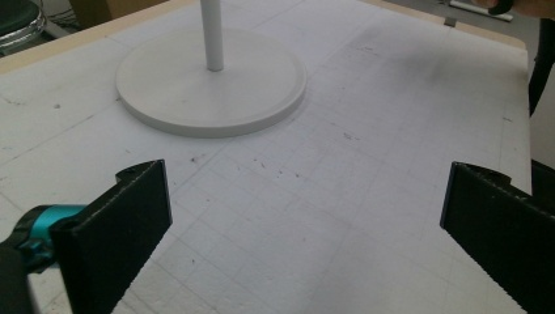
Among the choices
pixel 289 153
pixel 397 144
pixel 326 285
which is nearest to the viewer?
pixel 326 285

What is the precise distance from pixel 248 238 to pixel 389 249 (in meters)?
0.102

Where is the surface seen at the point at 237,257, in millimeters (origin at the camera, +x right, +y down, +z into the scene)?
(-27, 67, 190)

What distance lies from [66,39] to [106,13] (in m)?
1.347

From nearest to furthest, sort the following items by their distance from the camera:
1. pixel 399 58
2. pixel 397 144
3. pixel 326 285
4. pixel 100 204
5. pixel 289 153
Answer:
1. pixel 100 204
2. pixel 326 285
3. pixel 289 153
4. pixel 397 144
5. pixel 399 58

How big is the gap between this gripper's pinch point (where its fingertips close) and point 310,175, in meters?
0.132

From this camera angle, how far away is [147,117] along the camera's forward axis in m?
0.262

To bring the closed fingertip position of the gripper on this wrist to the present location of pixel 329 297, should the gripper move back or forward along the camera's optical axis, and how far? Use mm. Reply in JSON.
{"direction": "forward", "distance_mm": 64}

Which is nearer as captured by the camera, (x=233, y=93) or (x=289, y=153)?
(x=289, y=153)

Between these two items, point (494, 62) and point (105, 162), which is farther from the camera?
point (494, 62)

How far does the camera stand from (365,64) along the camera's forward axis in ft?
1.268

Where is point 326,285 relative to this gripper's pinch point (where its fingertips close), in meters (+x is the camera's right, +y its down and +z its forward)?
(0.022, 0.076, 0.069)

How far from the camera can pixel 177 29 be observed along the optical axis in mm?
404

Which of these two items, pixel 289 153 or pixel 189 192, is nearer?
pixel 189 192

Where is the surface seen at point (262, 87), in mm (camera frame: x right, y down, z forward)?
(-17, -76, 309)

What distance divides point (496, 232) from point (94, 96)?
1.107ft

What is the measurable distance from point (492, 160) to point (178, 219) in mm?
297

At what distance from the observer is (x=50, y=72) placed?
1.022 feet

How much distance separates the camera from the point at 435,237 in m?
0.214

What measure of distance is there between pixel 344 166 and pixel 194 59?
216 millimetres

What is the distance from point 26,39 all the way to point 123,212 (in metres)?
1.122

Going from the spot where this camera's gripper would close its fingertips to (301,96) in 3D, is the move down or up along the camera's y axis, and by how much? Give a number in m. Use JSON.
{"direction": "up", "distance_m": 0.074}

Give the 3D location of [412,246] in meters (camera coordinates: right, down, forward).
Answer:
(0.099, 0.066, 0.207)

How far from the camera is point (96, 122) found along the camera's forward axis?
0.265 meters

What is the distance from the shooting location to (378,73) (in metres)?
0.372

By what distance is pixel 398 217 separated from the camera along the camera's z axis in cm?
22.3

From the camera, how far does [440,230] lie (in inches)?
8.59
